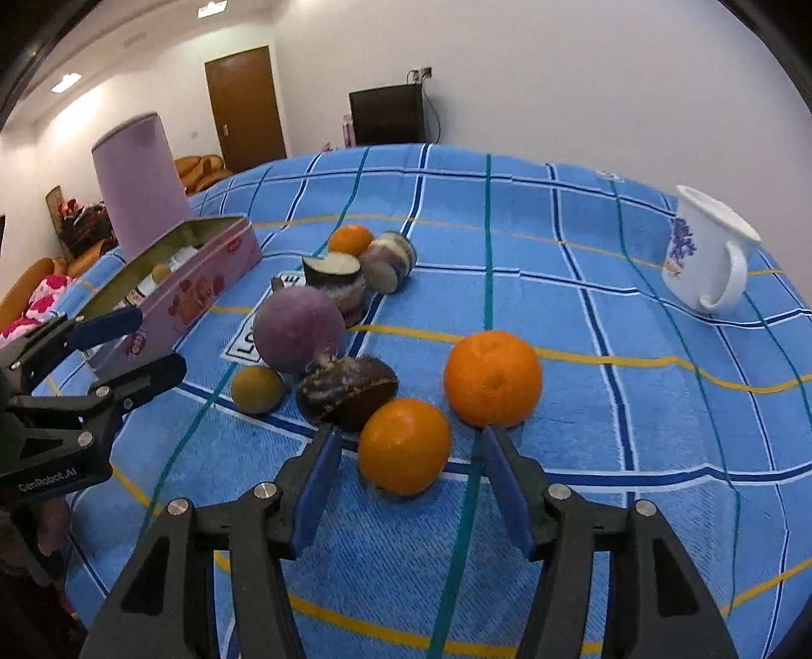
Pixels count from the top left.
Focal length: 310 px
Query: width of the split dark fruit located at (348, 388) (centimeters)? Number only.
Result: 3.9
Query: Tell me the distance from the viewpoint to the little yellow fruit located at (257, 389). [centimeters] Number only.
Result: 14.7
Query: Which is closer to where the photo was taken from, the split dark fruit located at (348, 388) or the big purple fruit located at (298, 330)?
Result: split dark fruit
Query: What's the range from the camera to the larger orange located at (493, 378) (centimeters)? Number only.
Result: 12.6
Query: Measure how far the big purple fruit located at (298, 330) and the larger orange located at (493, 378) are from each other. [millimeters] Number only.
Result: 92
